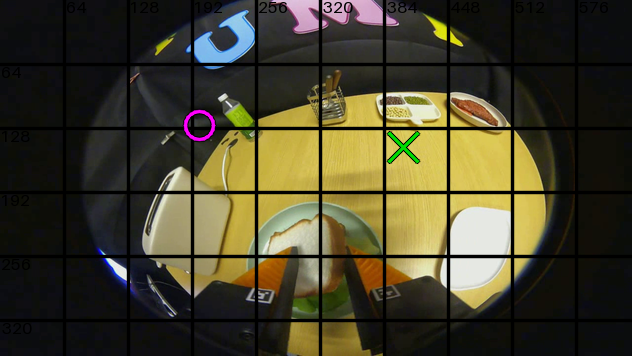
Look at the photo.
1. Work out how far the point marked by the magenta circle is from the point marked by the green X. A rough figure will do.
roughly 38 inches
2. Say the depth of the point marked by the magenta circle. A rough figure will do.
roughly 26 inches
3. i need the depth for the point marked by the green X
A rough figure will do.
roughly 11 inches
